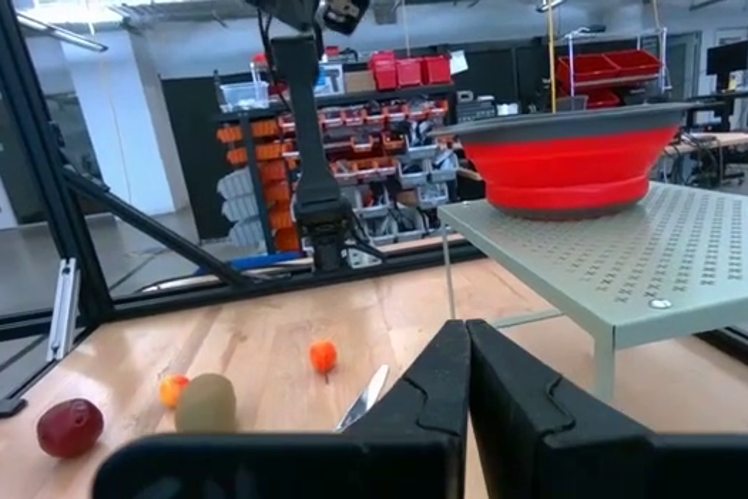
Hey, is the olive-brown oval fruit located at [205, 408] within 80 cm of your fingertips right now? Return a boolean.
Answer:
True
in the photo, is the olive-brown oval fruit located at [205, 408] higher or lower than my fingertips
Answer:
Lower.
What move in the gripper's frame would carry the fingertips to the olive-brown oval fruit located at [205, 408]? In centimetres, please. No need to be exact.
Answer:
Left: 19 cm; down: 20 cm; forward: 22 cm.
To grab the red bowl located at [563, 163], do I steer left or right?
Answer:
Right.
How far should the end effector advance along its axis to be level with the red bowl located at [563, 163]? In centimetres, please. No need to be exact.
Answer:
25 cm.
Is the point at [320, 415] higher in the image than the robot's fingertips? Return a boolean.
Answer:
False.
